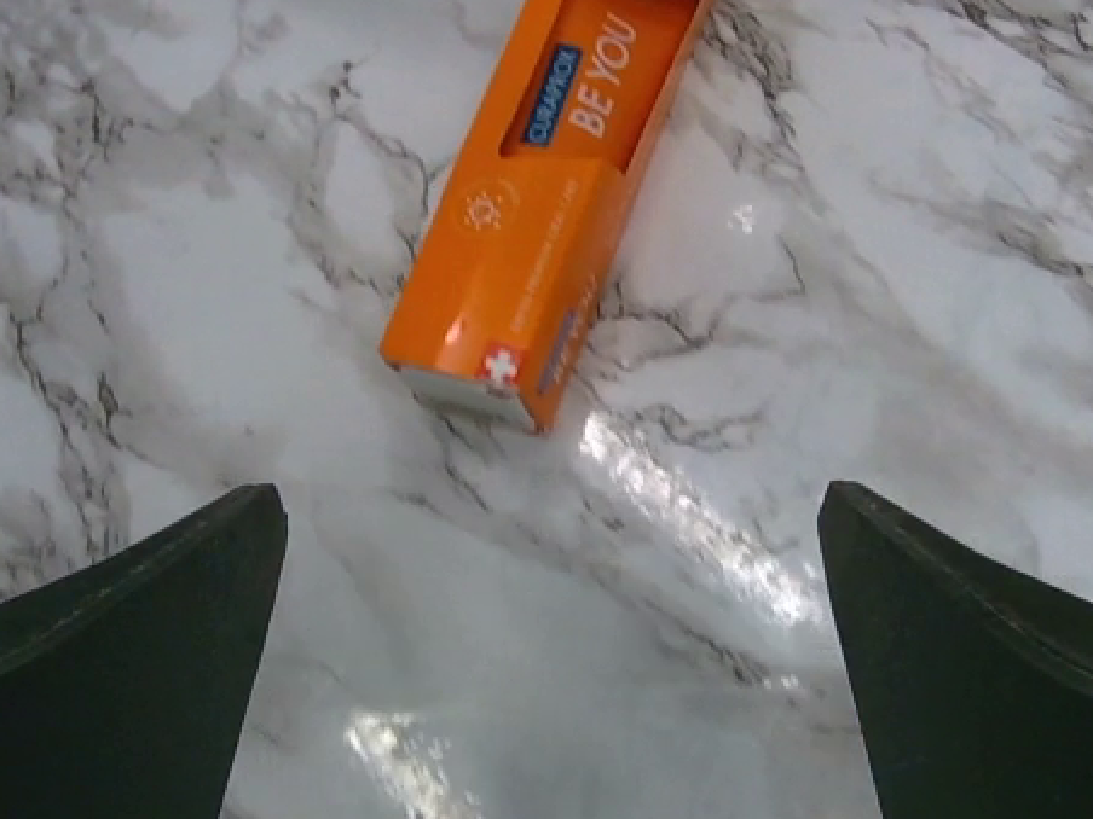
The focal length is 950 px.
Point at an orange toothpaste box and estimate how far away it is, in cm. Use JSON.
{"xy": [494, 312], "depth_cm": 21.4}
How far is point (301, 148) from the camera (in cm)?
28.6
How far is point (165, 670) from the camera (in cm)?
10.9
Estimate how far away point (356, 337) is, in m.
0.26
